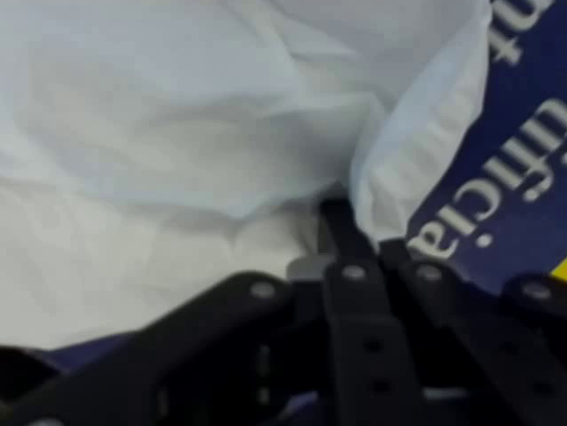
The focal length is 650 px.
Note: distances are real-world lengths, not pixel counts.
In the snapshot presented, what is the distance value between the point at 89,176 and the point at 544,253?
117mm

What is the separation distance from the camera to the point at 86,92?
0.510ft

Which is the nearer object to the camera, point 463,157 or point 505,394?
point 505,394

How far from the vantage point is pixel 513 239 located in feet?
0.56

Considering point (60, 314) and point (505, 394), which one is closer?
point (505, 394)

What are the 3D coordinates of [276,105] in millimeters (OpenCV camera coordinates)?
(-2, -26, 155)

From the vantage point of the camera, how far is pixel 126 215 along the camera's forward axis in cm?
16.9

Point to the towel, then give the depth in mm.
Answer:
(85,54), 151 mm

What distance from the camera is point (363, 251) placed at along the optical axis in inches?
5.54

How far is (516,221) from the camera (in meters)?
0.17

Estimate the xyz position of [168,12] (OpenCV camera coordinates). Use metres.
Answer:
(-0.027, -0.047, 0.151)

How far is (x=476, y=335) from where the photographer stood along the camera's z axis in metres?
0.10

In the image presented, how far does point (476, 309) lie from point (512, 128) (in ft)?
0.19

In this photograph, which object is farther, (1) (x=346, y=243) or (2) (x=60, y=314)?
(2) (x=60, y=314)

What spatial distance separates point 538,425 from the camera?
8.4 centimetres

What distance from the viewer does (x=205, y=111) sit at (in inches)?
6.16

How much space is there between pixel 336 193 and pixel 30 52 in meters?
0.08
